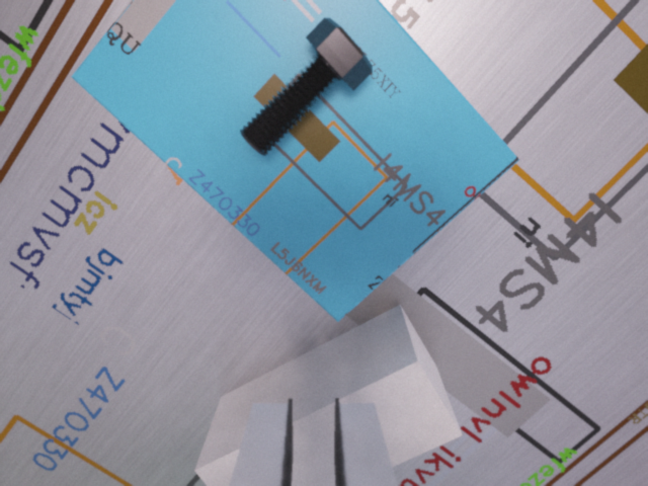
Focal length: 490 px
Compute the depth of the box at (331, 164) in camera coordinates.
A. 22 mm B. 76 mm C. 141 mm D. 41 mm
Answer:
C. 141 mm
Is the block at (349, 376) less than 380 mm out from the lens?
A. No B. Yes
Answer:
B. Yes
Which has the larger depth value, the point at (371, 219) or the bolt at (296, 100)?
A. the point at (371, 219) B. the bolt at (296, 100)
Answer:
A. the point at (371, 219)
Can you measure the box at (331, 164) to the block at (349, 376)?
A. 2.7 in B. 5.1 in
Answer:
A. 2.7 in
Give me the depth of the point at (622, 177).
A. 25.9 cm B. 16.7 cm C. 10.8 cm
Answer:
B. 16.7 cm
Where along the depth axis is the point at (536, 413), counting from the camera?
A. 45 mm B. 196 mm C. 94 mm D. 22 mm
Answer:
B. 196 mm
